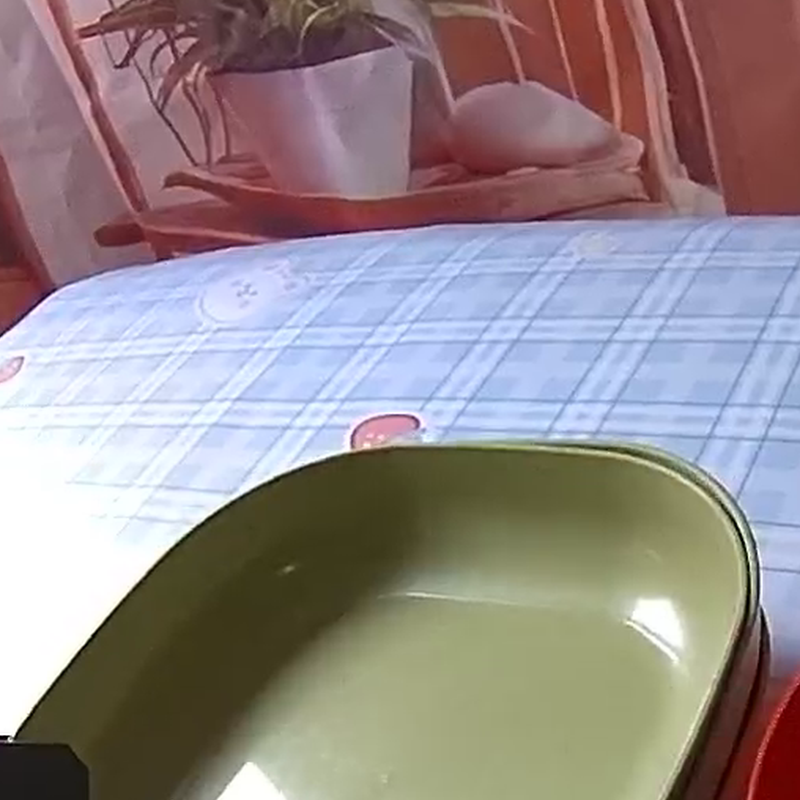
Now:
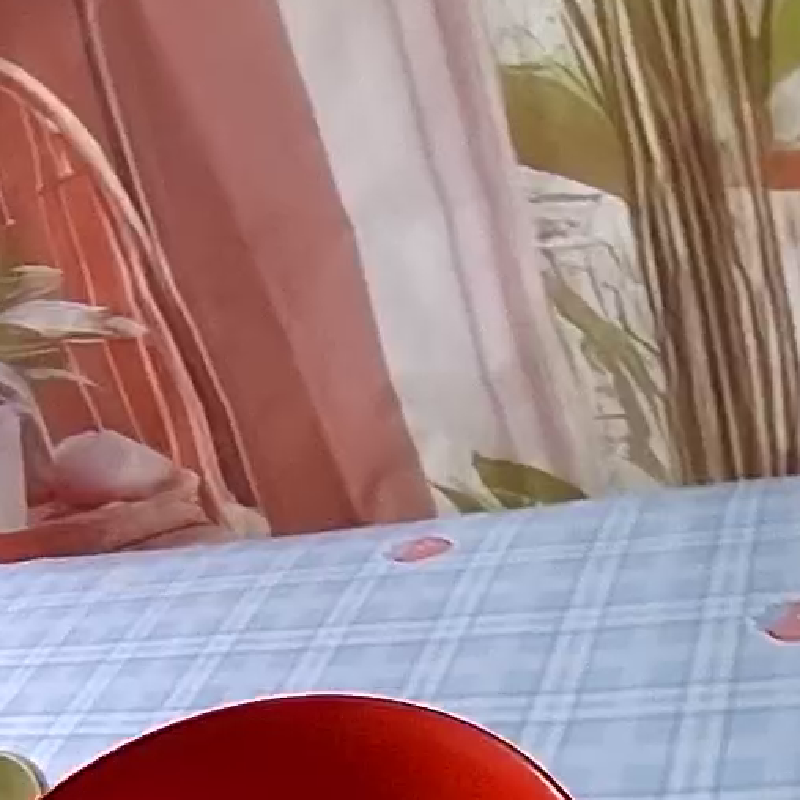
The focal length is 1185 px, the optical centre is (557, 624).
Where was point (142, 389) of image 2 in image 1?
[586, 35]
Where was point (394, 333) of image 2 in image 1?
out of view
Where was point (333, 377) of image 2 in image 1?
out of view
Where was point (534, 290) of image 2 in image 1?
out of view
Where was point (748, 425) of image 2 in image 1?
out of view
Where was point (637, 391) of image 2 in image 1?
out of view
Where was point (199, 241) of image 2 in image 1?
out of view
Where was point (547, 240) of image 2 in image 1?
out of view
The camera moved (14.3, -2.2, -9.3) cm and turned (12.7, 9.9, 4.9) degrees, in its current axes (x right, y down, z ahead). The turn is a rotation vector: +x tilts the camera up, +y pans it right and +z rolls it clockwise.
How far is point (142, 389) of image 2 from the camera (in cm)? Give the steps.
In image 1: (586, 35)
Lens distortion: too large to triangulate
Depth by eye ≈ 65.0 cm
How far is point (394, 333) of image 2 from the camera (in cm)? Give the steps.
In image 1: out of view, so can't triangulate
Depth by eye ≈ 59.2 cm
